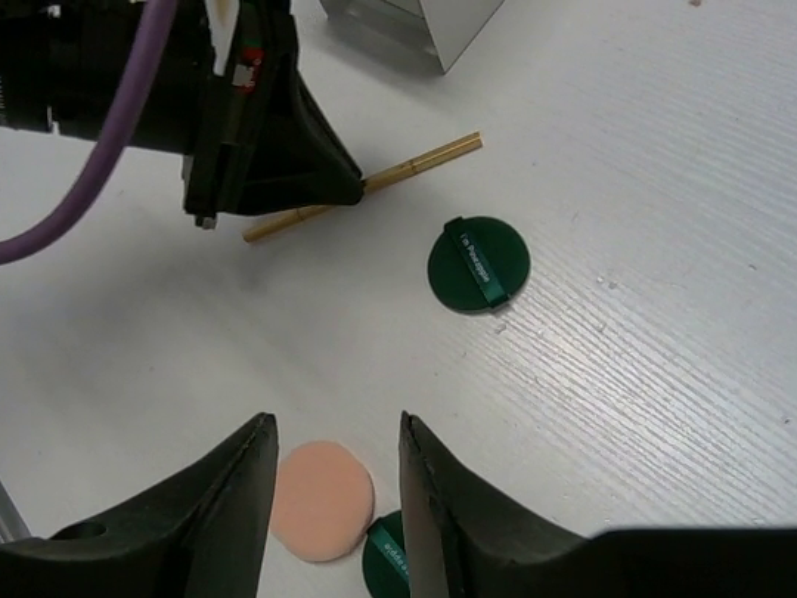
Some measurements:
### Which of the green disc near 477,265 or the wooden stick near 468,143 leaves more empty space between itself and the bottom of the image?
the wooden stick

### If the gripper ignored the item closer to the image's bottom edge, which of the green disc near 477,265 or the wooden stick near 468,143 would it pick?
the wooden stick

